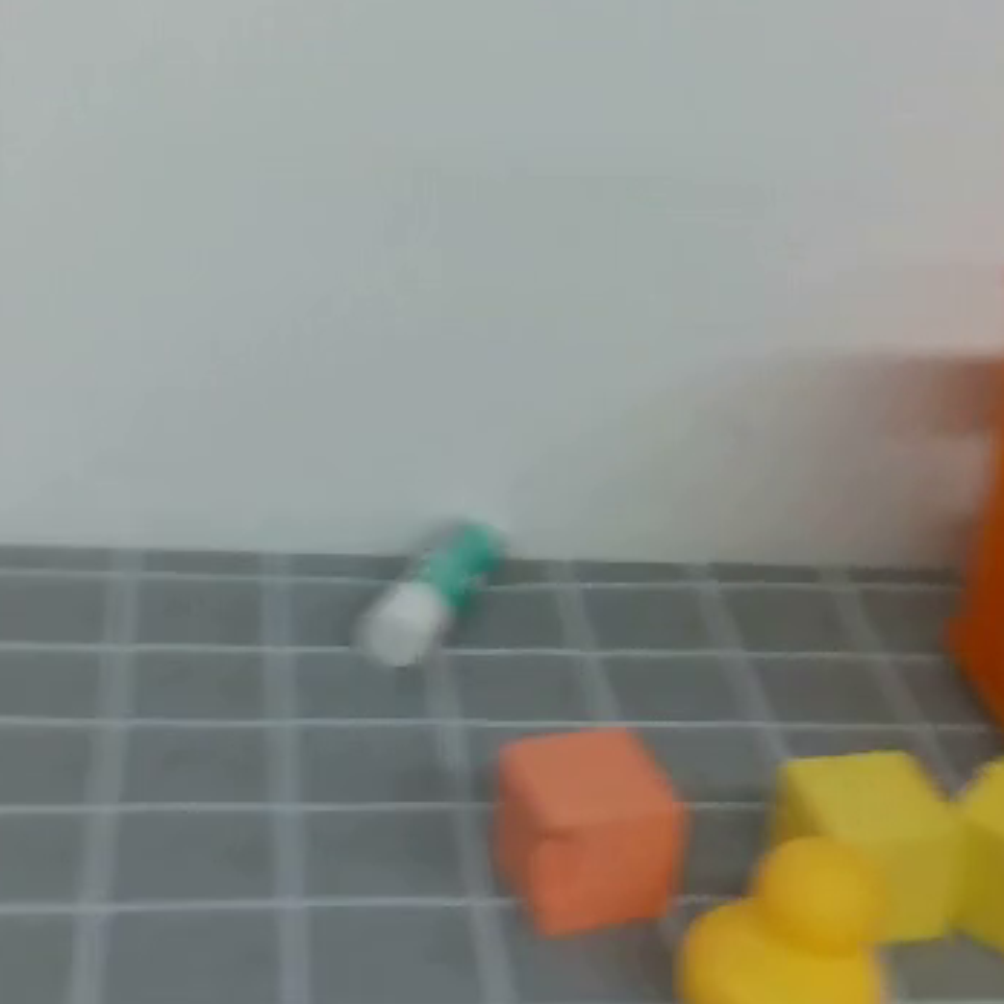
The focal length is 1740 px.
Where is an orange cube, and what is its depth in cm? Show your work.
Pixel: (587, 809)
Edge pixels: (580, 735), (600, 924)
Span in pixels = √((600 − 580)² + (924 − 735)²) = 190 px
Actual span ≈ 5.2 cm
Depth = focal length × actual span / span in pixels = 1740 × 5.2 / 190 = 47.6 cm
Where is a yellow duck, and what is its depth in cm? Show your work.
Pixel: (780, 982)
Edge pixels: (678, 955), (871, 949)
Span in pixels = √((871 − 678)² + (955 − 949)²) = 193 px
Actual span ≈ 4.9 cm
Depth = focal length × actual span / span in pixels = 1740 × 4.9 / 193 = 44.2 cm
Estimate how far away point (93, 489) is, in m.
0.627
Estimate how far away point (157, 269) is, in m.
0.584
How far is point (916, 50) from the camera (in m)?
0.563
